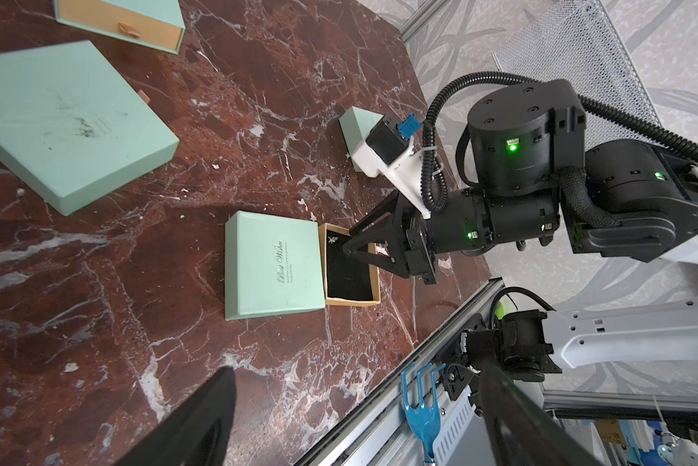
how far left-right is the box located at (273, 253) relative to the hand
Use millimetres.

82 millimetres left

gripper pushed 400 millimetres where it points... still short of the box located at (273, 253)? Answer yes or no.

no

